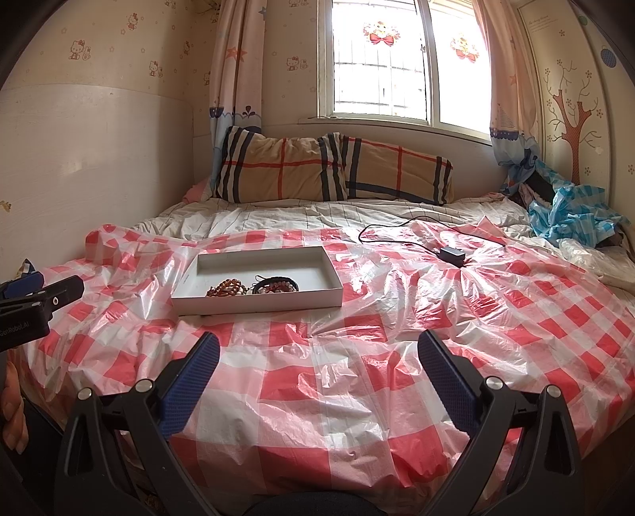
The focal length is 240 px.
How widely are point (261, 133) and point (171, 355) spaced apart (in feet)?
4.137

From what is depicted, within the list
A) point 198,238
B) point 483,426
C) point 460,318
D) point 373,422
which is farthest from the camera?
point 198,238

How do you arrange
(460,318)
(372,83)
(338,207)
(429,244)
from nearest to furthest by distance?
1. (460,318)
2. (429,244)
3. (338,207)
4. (372,83)

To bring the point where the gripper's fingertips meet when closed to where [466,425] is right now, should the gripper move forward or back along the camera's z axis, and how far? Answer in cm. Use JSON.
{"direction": "back", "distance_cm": 7.4}

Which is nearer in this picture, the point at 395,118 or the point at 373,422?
the point at 373,422

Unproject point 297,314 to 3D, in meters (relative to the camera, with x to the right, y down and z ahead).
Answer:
(-0.034, 0.076, 0.378)

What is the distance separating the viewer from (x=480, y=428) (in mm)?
43

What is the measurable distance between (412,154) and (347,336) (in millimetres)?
1094

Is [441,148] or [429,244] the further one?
[441,148]

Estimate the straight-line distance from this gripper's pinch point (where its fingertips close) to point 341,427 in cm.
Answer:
11.3

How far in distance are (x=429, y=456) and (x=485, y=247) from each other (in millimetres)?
657

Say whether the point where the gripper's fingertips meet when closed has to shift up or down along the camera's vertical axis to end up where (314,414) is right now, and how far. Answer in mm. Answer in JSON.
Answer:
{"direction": "down", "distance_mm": 96}

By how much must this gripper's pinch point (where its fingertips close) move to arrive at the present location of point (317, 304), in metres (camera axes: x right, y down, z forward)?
(-0.003, 0.026, 0.267)

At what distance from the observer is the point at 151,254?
0.514 m

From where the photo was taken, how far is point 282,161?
1059 mm

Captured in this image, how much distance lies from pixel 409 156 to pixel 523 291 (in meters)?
0.931

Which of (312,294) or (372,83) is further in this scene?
(372,83)

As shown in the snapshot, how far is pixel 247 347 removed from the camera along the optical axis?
0.301 metres

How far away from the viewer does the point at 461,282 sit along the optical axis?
1.361 feet

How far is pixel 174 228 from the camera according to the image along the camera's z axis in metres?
0.789

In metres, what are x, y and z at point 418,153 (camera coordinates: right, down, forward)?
(0.513, -0.584, 1.094)

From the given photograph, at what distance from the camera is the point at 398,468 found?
0.141 m

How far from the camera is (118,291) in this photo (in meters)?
0.393

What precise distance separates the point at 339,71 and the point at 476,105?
921 millimetres

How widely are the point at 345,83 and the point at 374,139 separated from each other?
48.9 centimetres

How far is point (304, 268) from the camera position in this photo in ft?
1.719

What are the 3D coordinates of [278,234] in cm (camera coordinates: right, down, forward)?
(-12.3, -9.8, 73.7)
